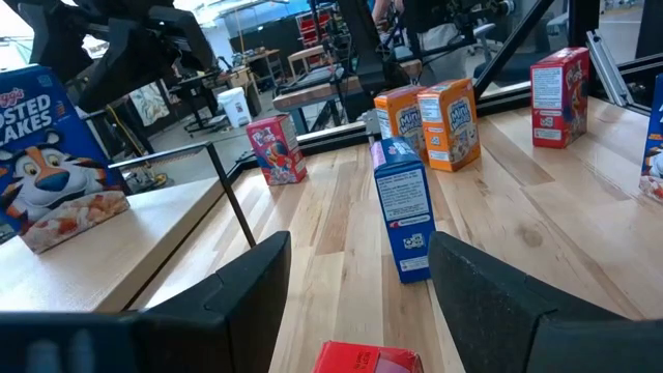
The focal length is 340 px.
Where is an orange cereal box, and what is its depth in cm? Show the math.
Position in the image: (448, 107)
Edge pixels: (443, 82), (456, 169)
Apparent size = sqrt((456 - 443)^2 + (169 - 82)^2) = 88 px
Real size ≈ 12.8 cm
Depth = focal length * real size / apparent size = 340 * 12.8 / 88 = 49.5 cm
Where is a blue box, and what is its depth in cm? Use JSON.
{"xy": [399, 171], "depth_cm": 27.4}
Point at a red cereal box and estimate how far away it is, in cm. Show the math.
Position in the image: (344, 357)
Edge pixels: (318, 356), (419, 356)
Apparent size = 419 - 318 = 101 px
Real size ≈ 3.7 cm
Depth = focal length * real size / apparent size = 340 * 3.7 / 101 = 12.5 cm
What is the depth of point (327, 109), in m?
2.093
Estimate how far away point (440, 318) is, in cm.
28.1
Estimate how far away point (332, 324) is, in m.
0.308
